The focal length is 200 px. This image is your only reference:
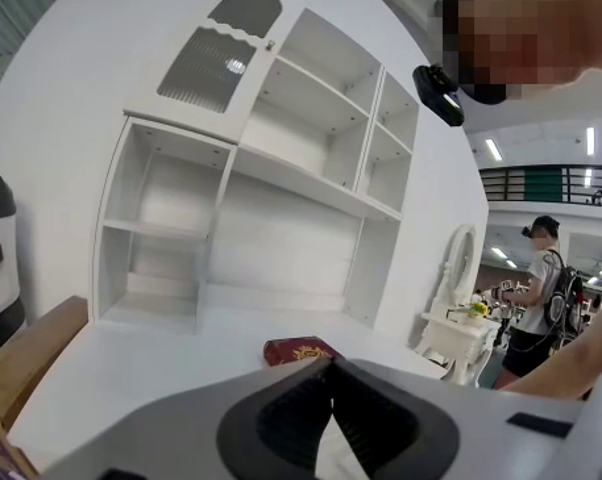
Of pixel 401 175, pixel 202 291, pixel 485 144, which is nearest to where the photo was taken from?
pixel 202 291

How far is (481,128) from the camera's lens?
10.570 feet

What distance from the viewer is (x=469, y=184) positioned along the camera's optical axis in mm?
1516

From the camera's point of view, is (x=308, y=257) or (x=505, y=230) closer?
(x=308, y=257)

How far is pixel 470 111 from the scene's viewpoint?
3.342 meters

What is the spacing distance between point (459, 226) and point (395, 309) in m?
1.031

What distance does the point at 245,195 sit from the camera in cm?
77.4

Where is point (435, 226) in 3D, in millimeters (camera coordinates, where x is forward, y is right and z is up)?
(1272, 984, 118)

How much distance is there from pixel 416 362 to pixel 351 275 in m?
0.538

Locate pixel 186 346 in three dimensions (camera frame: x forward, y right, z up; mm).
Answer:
(412, -284, -248)

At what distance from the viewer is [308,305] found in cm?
90.3

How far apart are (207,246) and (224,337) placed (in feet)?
0.835

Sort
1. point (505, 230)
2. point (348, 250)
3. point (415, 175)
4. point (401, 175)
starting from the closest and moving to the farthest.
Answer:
point (401, 175), point (348, 250), point (415, 175), point (505, 230)

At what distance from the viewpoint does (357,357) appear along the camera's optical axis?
0.533 m

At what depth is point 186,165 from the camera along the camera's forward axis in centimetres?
66.7

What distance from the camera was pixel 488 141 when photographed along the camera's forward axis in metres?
3.440

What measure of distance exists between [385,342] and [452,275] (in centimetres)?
111.5

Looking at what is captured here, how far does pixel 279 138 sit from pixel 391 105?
63.1 centimetres

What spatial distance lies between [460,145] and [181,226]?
2.167 meters

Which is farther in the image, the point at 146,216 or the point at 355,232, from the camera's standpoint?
the point at 355,232

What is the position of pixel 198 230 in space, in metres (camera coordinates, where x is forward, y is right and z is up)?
(0.705, -0.378, 0.039)

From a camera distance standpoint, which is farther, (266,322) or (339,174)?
(339,174)

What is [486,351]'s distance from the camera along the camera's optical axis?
1145mm
